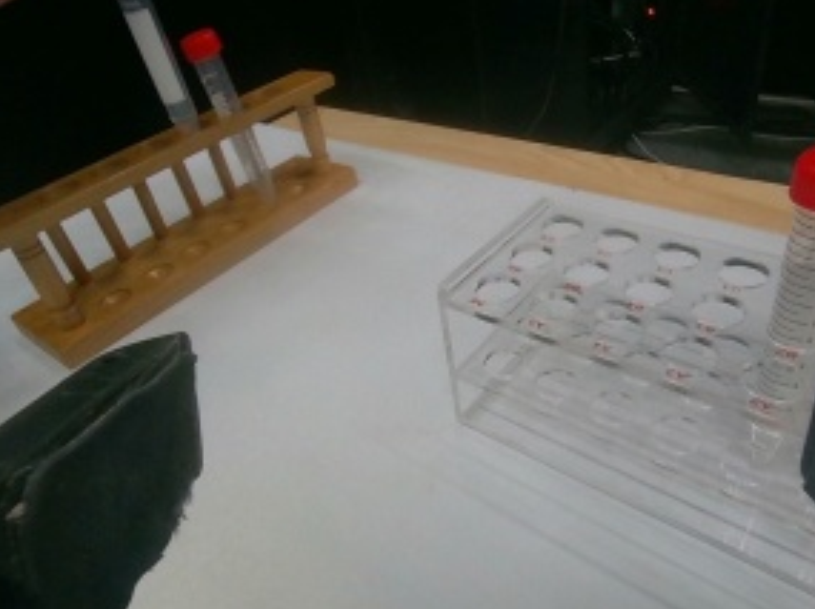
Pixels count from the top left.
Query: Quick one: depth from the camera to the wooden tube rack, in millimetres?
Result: 367 millimeters
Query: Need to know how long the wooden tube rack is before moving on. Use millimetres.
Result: 216 millimeters
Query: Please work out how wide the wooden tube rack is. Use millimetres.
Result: 89 millimeters
